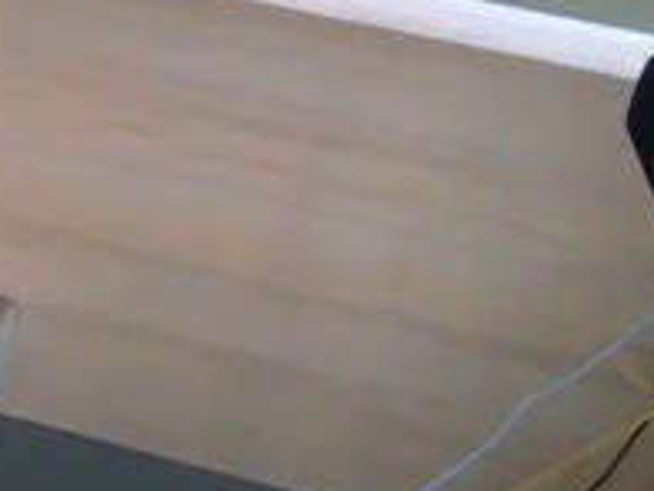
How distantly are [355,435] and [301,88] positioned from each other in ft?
1.530

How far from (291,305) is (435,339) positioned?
149 millimetres

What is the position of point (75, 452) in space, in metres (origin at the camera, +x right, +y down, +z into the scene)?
(-0.308, 0.253, 1.341)

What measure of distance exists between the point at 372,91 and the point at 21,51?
1.066 feet

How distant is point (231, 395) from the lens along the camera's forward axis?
128.0cm

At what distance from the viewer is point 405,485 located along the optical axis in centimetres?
133.9

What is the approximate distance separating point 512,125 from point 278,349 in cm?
37.6

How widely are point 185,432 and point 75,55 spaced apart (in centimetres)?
53.1

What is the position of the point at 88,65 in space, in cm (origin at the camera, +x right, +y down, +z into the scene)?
(-22.0, -16.5, 99.5)

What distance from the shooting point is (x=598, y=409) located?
1191 mm

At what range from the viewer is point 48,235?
1143 millimetres

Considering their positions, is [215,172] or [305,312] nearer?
[215,172]

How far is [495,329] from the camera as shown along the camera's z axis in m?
1.158

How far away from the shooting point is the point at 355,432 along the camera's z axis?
1289mm

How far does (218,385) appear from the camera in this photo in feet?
4.165

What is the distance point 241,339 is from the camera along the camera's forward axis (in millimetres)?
1213

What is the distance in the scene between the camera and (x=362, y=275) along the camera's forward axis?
44.67 inches

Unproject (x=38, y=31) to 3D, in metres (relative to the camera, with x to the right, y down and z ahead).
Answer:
(-0.264, -0.194, 0.975)

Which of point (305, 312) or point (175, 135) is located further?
point (305, 312)

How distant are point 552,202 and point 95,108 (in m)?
0.429
